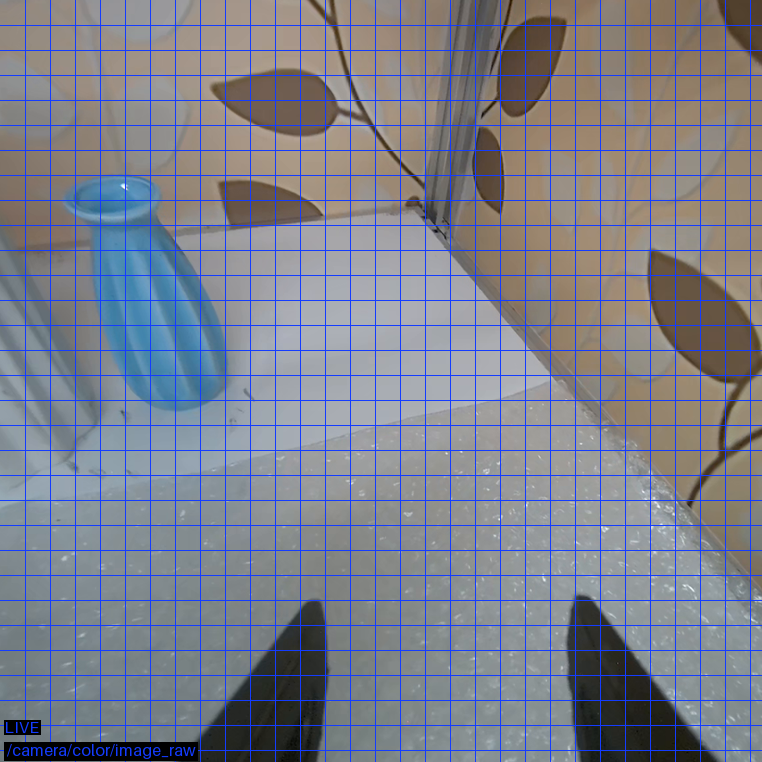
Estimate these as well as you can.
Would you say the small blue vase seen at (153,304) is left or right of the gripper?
left
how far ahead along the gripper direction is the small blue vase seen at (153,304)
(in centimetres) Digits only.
17.2
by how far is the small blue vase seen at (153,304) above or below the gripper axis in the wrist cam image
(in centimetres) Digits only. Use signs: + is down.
-1.0
